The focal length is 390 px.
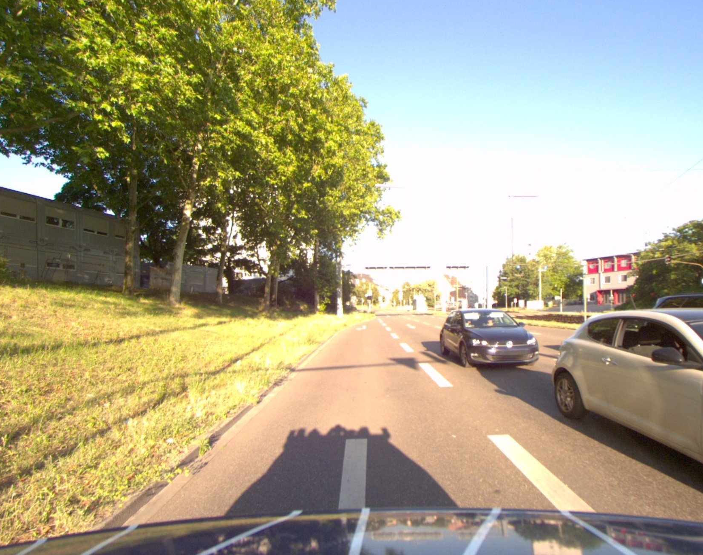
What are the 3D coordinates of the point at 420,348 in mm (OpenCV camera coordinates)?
(2720, 2790, 14676)

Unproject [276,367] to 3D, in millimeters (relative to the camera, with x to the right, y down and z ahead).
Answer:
(-2037, 2463, 10434)

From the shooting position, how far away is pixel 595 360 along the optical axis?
4328 mm

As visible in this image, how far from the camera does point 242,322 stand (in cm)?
2264

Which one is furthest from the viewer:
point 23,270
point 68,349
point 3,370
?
point 23,270

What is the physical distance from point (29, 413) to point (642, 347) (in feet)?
25.0

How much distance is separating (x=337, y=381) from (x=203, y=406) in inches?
130

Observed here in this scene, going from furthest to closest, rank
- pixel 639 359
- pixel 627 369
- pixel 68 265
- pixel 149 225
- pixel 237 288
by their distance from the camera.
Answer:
pixel 237 288 → pixel 149 225 → pixel 68 265 → pixel 639 359 → pixel 627 369

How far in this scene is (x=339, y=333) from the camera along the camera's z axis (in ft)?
78.6

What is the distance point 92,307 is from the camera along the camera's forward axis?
14036 mm

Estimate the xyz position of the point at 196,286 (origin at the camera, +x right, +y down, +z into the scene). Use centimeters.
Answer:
(-1540, 106, 3943)

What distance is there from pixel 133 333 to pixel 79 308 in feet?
9.14

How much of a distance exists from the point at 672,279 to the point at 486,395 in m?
58.0

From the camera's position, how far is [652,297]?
55452 millimetres

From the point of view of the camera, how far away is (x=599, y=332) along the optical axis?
4656 millimetres

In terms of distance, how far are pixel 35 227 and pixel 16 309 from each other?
1980cm

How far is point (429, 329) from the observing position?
25229 millimetres

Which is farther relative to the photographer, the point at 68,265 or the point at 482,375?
the point at 68,265

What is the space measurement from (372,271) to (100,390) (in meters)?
36.5

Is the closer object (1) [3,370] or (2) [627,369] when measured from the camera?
(2) [627,369]

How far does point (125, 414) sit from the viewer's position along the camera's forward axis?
5771 millimetres

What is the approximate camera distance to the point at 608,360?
4.09 metres

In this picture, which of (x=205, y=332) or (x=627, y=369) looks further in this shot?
(x=205, y=332)
